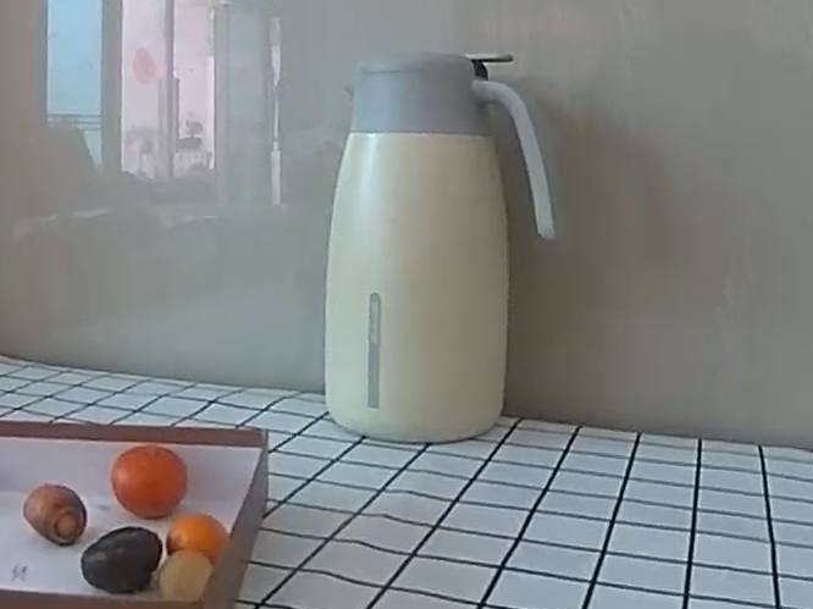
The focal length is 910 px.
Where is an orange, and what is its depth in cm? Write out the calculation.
Pixel: (150, 477)
Opposite edges: (111, 481), (187, 481)
Span in pixels = 187 - 111 = 76 px
Real span ≈ 4.3 cm
Depth = focal length * real span / span in pixels = 910 * 4.3 / 76 = 51.5 cm
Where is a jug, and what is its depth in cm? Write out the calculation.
Pixel: (415, 295)
Opposite edges: (428, 441), (453, 55)
Span in pixels = sqrt((453 - 428)^2 + (441 - 55)^2) = 387 px
Real span ≈ 27.2 cm
Depth = focal length * real span / span in pixels = 910 * 27.2 / 387 = 64.0 cm
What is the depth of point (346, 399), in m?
0.66
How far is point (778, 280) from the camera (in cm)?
62.4
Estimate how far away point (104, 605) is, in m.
0.32
